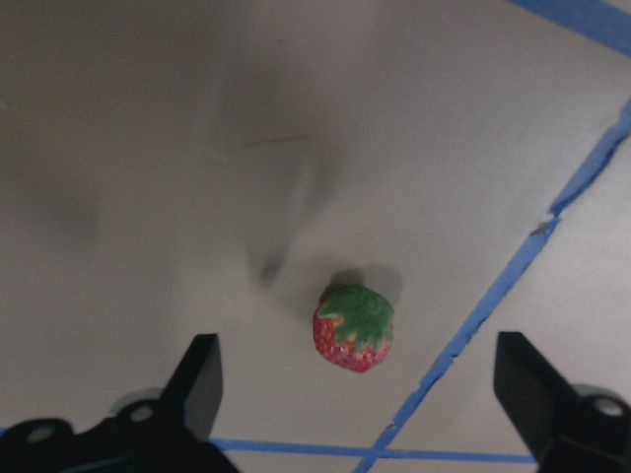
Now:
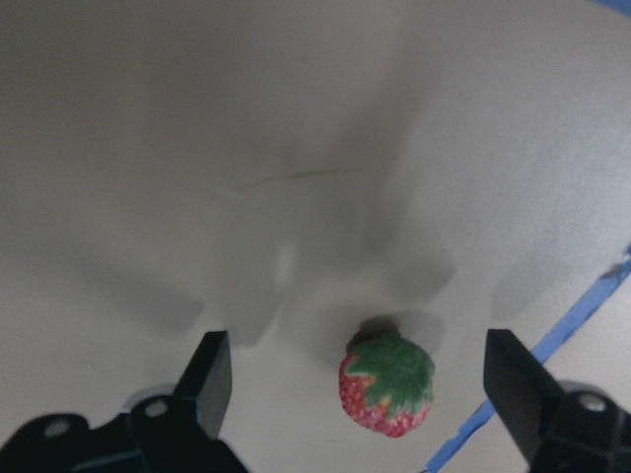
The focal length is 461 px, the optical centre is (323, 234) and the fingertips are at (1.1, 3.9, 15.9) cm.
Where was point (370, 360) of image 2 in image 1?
[339, 304]
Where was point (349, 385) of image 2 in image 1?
[321, 328]
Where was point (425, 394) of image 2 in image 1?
[385, 332]
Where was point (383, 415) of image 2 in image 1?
[350, 350]
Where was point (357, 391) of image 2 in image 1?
[328, 332]
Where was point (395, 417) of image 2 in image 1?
[361, 352]
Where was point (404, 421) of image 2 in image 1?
[368, 356]
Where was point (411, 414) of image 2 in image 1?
[374, 349]
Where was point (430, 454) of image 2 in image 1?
[395, 409]
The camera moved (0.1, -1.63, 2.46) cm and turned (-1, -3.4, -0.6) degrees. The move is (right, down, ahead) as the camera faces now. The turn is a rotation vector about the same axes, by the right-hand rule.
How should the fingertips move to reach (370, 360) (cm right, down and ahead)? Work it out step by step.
Same point in image 1: (339, 304)
Lens distortion: small
Corrected for the turn = (339, 304) rotated by (1, 3.4, 0.6) degrees = (366, 296)
Disparity in y = 296 - 360 = -64 px
Pixels from centre = 296 - 234 = 62 px
Depth = (focal length * move down - pixels from centre * move ahead) / disparity = (461 * (-1.63) - 62 * 2.46) / (-64) = (-751.43 - 152.52) / (-64) = -903.95 / (-64) = 14.1 cm
Right of the camera = (x - centre x) * depth / focal length = (370 - 323) * 14.1 / 461 = 1.4 cm
Down from the camera = (y - centre y) * depth / focal length = (360 - 234) * 14.1 / 461 = 3.9 cm
Offset = (right, down, depth) - fingertips = (1.4, 3.9, 14.1) - (1.1, 3.9, 15.9) = (0.3, 0.0, -1.8) cm
Between the fingers? yes
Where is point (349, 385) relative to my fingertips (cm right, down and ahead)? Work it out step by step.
Same point in image 1: (321, 328)
Lens distortion: small
Corrected for the turn = (321, 328) rotated by (1, 3.4, 0.6) degrees = (347, 320)
Disparity in y = 320 - 385 = -65 px
Pixels from centre = 320 - 234 = 86 px
Depth = (focal length * move down - pixels from centre * move ahead) / disparity = (461 * (-1.63) - 86 * 2.46) / (-65) = (-751.43 - 211.56) / (-65) = -962.99 / (-65) = 14.8 cm
Right of the camera = (x - centre x) * depth / focal length = (349 - 323) * 14.8 / 461 = 0.8 cm
Down from the camera = (y - centre y) * depth / focal length = (385 - 234) * 14.8 / 461 = 4.8 cm
Offset = (right, down, depth) - fingertips = (0.8, 4.8, 14.8) - (1.1, 3.9, 15.9) = (-0.3, 0.9, -1.1) cm
Between the fingers? yes
